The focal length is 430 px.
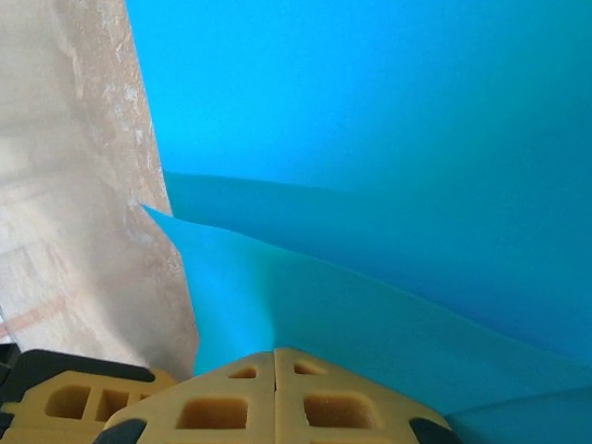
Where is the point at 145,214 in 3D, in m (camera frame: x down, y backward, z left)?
(-0.002, -0.119, 0.043)

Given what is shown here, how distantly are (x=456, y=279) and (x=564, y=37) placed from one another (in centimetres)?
3.1

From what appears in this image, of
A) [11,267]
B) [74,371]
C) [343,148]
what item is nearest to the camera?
[343,148]

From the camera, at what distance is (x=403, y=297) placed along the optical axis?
0.213ft

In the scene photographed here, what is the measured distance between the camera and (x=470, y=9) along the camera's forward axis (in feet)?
0.146

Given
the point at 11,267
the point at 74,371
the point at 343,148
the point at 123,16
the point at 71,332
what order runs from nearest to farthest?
1. the point at 343,148
2. the point at 123,16
3. the point at 74,371
4. the point at 71,332
5. the point at 11,267

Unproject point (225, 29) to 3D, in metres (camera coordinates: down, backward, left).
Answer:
(-0.032, -0.069, 0.012)

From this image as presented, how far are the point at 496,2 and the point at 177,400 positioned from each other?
7.0 cm

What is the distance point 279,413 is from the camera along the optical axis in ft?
0.214

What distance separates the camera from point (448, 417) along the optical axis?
0.066m

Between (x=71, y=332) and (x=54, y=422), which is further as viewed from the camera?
(x=71, y=332)

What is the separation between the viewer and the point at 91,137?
129 millimetres

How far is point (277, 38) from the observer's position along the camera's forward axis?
0.064m

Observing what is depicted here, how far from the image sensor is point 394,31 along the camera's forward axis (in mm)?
51

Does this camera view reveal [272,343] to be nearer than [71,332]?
Yes

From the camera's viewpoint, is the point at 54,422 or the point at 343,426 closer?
the point at 343,426

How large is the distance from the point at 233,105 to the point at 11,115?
16.9cm

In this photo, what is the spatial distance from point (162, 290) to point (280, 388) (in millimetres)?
69

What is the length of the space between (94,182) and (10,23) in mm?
69

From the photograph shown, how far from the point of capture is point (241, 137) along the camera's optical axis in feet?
0.255

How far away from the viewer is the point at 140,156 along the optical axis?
0.109 meters

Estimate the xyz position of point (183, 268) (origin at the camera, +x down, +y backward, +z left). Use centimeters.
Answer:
(1.3, -11.4, 3.0)

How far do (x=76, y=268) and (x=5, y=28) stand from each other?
10.5 centimetres
